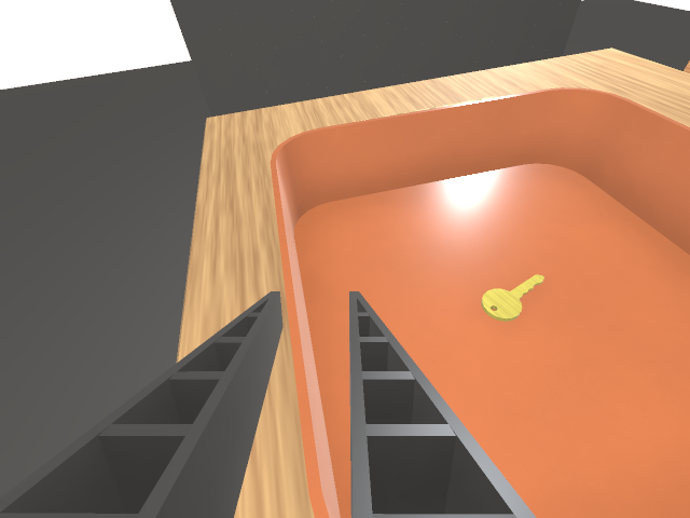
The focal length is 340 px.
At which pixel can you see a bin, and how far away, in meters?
[477, 230], 0.268 meters

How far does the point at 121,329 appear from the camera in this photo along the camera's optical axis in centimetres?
130.8

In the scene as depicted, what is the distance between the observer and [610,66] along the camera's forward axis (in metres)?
0.499

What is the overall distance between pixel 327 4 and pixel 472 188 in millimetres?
409

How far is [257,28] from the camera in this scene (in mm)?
517

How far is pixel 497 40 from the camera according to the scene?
0.612m

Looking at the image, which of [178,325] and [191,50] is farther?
[178,325]

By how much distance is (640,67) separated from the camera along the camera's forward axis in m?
0.487

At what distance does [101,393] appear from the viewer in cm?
113.2

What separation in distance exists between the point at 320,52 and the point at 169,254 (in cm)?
132.9

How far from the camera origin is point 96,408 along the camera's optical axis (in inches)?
43.18

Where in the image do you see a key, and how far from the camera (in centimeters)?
[508,300], 21.6 centimeters

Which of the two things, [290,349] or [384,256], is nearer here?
[290,349]

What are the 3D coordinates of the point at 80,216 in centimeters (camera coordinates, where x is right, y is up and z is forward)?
(-144.6, 23.3, 186.4)

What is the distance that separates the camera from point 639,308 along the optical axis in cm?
20.9

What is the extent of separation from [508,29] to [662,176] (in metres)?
0.506

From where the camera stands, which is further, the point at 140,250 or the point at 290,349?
the point at 140,250

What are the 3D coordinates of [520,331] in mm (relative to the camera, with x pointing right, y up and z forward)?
(105, -43, 204)

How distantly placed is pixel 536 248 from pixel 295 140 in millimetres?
195
